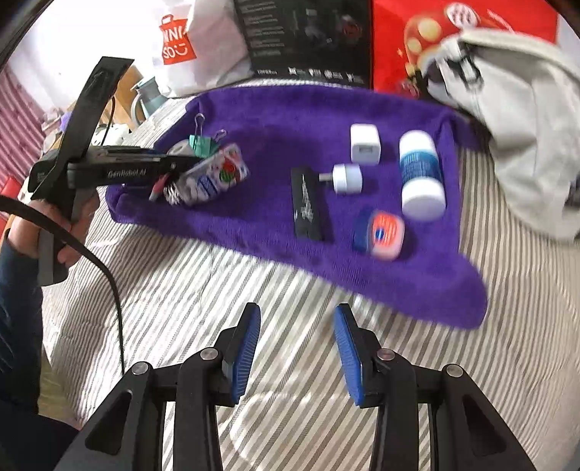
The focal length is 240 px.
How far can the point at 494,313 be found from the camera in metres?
0.13

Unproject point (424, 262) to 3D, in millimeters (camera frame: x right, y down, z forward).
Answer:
(90, 17, 138)

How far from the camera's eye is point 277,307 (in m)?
0.17

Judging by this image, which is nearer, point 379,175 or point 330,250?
point 330,250

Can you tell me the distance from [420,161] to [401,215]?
0.05 m

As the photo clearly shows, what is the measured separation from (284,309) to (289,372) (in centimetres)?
4.6

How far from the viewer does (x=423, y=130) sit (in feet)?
0.69

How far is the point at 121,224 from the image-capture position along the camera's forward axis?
251 millimetres

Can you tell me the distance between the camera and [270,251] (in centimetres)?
16.4

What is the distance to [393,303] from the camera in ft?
0.46

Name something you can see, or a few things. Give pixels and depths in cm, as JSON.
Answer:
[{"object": "striped bed", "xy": [277, 372], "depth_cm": 14.2}]

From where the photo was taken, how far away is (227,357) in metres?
0.07

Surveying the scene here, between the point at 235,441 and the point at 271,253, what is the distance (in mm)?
146

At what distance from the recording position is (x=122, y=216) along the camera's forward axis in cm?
23.5

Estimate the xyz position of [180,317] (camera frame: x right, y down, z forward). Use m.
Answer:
(-0.093, 0.068, 0.175)

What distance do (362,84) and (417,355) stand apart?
0.34 metres

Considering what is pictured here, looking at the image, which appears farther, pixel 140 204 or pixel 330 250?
pixel 140 204
